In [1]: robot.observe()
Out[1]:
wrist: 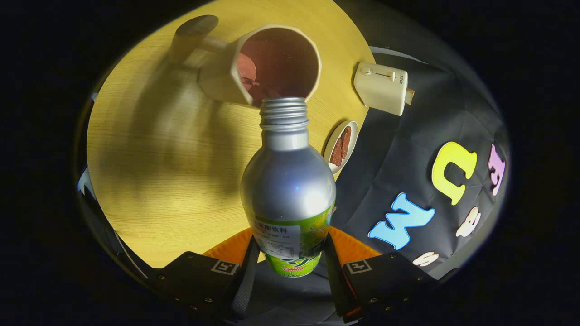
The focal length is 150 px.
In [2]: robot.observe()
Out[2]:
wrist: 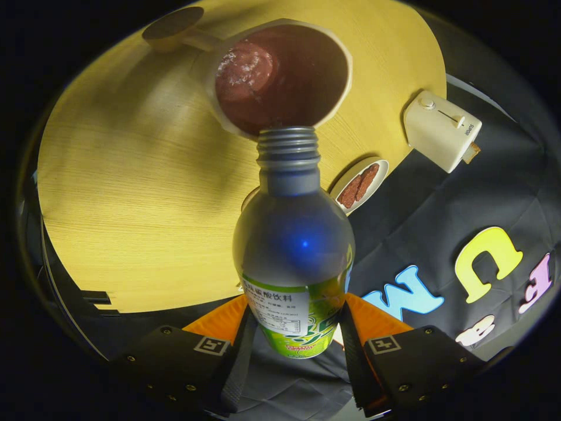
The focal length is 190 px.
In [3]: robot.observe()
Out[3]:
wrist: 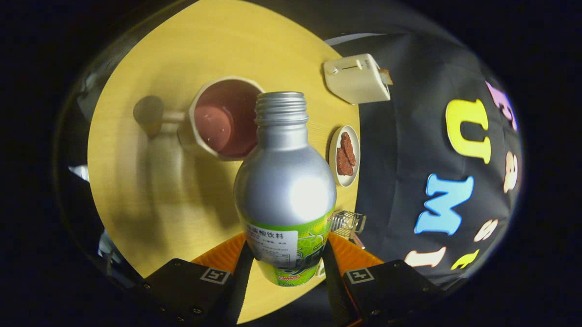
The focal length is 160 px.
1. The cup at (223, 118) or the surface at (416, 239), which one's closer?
cup at (223, 118)
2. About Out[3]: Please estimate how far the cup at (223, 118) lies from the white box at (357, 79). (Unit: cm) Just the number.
38.0
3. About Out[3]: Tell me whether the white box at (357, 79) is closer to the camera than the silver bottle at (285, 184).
No
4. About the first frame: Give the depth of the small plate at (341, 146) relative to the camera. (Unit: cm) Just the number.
46.5
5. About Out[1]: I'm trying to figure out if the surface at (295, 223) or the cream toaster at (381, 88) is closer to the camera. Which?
surface at (295, 223)
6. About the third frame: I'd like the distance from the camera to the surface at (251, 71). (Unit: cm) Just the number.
27.5
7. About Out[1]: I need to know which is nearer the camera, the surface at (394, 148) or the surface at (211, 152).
surface at (211, 152)
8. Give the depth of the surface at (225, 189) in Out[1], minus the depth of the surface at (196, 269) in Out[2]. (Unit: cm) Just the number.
-13.6
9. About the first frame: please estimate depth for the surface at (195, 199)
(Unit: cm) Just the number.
21.9
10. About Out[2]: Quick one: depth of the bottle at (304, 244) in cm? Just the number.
7.4
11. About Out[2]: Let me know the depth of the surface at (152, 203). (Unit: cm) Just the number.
22.8
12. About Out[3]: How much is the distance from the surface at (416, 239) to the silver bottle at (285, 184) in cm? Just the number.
83.0
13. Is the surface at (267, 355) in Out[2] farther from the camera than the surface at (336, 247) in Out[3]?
Yes
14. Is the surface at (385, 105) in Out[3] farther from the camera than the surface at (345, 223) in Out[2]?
Yes
